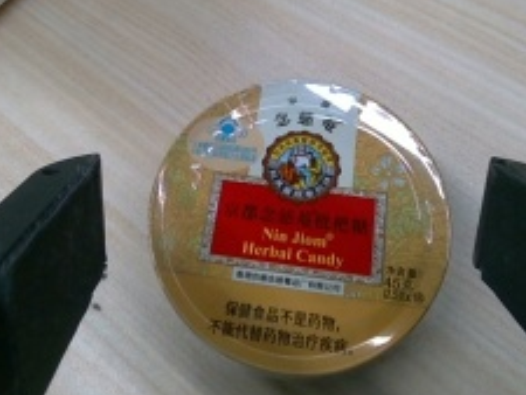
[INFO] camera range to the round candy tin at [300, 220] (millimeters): 117
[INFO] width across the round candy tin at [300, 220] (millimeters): 68
